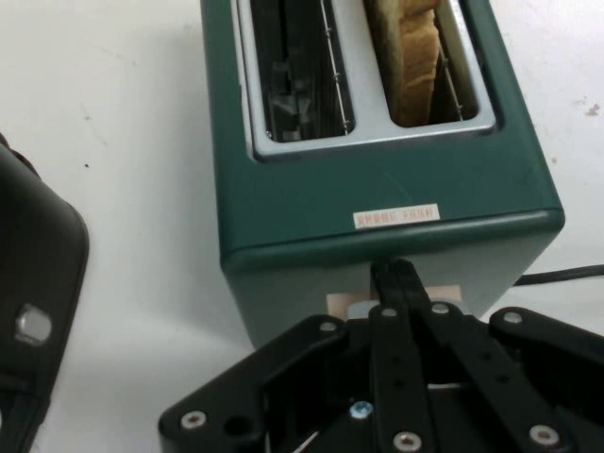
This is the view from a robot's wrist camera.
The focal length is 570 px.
From where the picture was taken, the coffee machine at [37, 284] is about 31 cm away.
The coffee machine at [37, 284] and the spot at [552, 90] are 37 cm apart.
Between the spot at [292, 432] and the toaster at [377, 197], the one closer to the camera is the spot at [292, 432].
From the viewpoint of this photo, the toast at [416, 57] is 23 cm away.
In the real scene, the toast at [416, 57] and the spot at [14, 255] are separated by 21 cm, point to point.
Judging by eye, the spot at [133, 292] is 36 cm from the camera.
From the camera's viewpoint, the farther of the spot at [70, 353] and the spot at [552, 90] is the spot at [552, 90].
